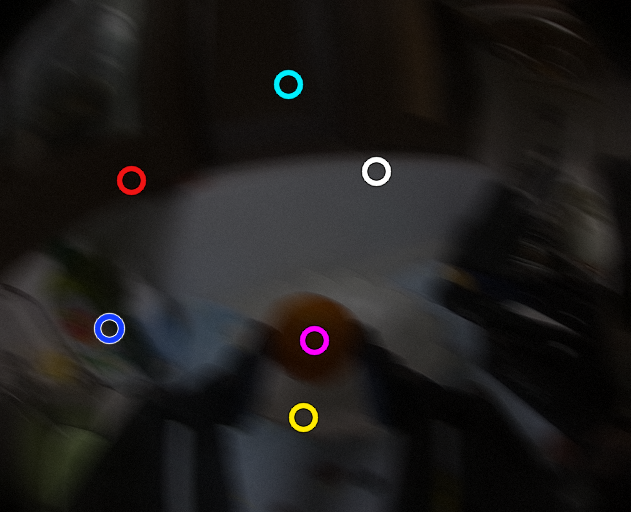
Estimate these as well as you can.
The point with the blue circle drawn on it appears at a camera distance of 9 inches.
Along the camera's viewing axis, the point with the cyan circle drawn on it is 15 inches out.
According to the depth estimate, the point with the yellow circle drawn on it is 9 inches from the camera.
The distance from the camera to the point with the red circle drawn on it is 8 inches.
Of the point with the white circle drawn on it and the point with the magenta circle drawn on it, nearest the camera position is the point with the magenta circle drawn on it.
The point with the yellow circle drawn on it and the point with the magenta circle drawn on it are 8 inches apart.
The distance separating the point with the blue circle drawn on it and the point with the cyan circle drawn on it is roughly 21 inches.
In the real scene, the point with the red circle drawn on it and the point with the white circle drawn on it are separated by 14 inches, point to point.
